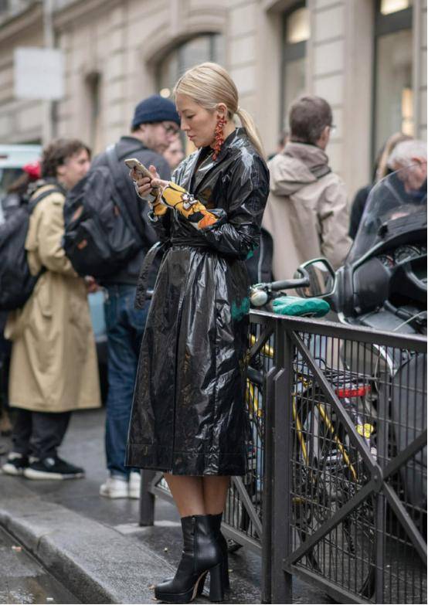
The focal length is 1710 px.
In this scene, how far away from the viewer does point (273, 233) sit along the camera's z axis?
8.86m

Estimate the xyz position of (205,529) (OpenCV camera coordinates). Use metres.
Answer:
(-0.03, 0.80, 6.03)

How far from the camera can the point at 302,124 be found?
881 centimetres

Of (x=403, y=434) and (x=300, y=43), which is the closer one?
(x=403, y=434)

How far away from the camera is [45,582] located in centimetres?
708

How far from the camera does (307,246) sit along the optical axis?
29.1 ft

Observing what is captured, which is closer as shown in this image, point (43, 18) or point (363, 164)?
point (363, 164)

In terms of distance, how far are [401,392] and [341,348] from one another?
1.68 feet

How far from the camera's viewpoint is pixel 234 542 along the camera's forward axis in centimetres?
707

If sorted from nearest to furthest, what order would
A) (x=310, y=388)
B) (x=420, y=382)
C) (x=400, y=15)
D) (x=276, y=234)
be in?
(x=420, y=382)
(x=310, y=388)
(x=276, y=234)
(x=400, y=15)

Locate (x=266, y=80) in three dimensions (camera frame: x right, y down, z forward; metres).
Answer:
(0.72, -3.06, 23.66)

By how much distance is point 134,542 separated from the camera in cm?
745

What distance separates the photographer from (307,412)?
226 inches

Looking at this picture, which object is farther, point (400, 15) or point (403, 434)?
point (400, 15)

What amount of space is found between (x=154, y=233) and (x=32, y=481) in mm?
1891

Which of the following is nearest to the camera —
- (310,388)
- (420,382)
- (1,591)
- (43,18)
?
(420,382)

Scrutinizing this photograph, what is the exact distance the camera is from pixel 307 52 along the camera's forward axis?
70.7 feet

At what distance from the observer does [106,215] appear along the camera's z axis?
9003mm

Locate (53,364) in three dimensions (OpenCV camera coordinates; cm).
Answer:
(-96, 37, 1022)

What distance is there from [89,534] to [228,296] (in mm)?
2130

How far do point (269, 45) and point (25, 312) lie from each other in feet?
45.3

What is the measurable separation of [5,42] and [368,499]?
1579 inches

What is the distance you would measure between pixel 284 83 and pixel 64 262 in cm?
1425
